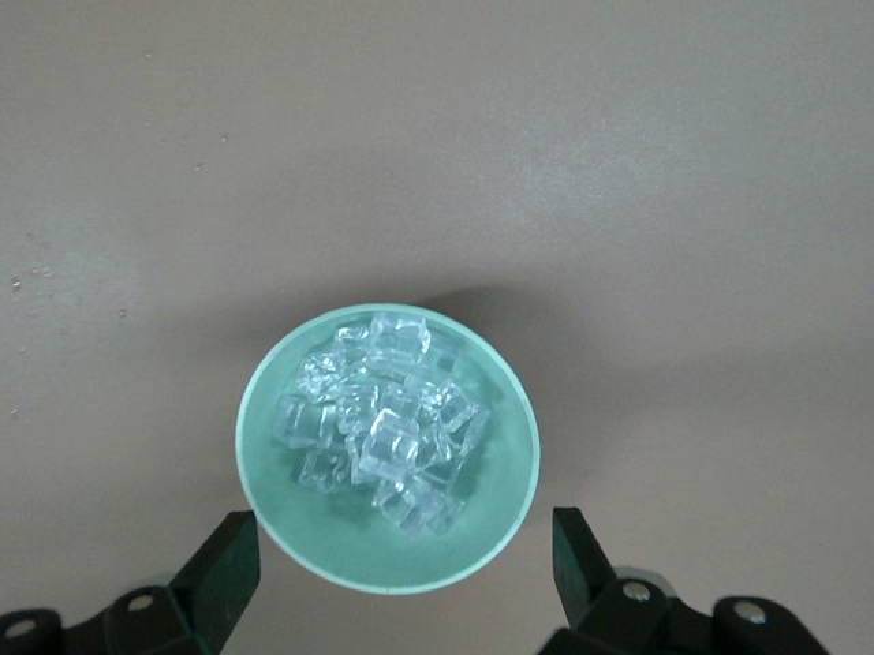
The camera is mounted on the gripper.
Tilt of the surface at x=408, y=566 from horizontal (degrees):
66 deg
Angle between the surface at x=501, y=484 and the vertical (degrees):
44 deg
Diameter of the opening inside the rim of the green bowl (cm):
12.8 cm
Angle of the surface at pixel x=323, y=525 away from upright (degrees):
32 deg
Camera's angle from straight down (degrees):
10 deg
